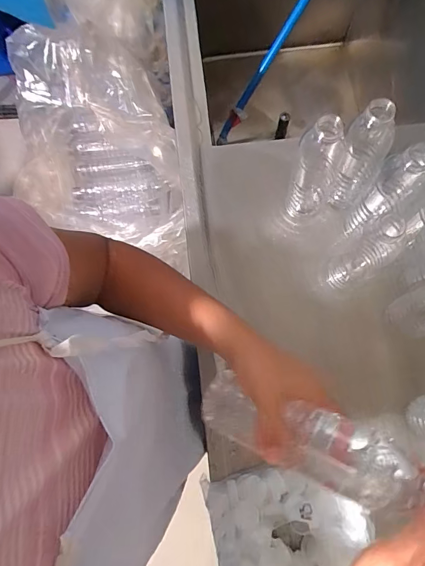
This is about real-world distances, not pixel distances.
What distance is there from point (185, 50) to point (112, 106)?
0.209m

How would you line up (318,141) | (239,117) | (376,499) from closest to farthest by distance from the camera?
(376,499) < (318,141) < (239,117)

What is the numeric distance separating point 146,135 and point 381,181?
0.530 metres

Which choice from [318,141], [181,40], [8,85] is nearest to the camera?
[318,141]

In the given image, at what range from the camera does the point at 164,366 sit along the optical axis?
41.5 centimetres

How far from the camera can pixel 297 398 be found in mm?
324

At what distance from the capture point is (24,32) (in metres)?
0.785

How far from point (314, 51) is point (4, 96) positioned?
152.3 centimetres

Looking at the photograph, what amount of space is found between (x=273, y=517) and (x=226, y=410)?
0.754ft

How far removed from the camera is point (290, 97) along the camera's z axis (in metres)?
1.189

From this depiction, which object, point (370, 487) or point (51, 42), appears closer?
point (370, 487)

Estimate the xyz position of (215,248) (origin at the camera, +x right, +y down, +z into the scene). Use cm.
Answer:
(0.6, -5.7, 59.1)

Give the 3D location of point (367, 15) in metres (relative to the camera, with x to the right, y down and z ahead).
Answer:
(0.431, -0.739, 0.987)

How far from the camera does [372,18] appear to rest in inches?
38.89

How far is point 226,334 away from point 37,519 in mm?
202

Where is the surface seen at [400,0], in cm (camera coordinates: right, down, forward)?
(47.2, -71.0, 89.2)

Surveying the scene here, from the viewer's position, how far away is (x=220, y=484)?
0.490 metres

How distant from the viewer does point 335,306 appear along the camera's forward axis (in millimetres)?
592

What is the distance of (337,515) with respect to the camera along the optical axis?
456 mm

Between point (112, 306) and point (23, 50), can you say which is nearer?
point (112, 306)

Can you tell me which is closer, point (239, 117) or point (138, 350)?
point (138, 350)

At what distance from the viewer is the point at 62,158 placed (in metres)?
1.008

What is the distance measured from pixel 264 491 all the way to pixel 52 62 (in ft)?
3.059
